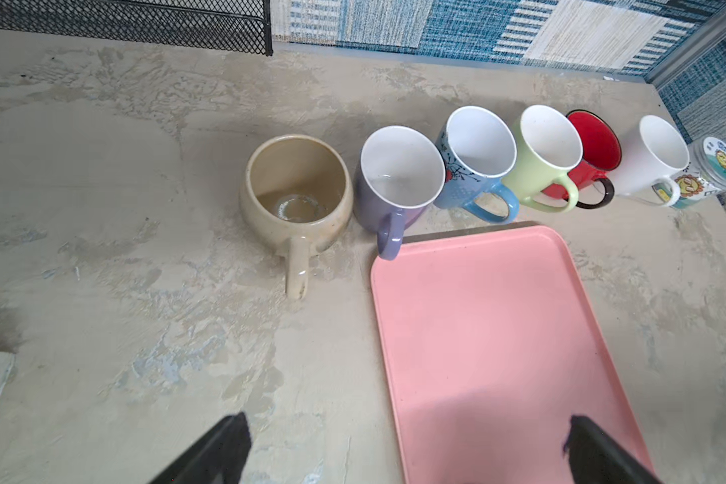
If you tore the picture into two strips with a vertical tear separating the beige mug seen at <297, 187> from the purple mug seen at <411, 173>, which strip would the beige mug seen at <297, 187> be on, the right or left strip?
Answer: left
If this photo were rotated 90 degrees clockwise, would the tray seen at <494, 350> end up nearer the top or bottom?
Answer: bottom
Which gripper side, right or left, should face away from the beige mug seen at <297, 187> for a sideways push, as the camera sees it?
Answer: right
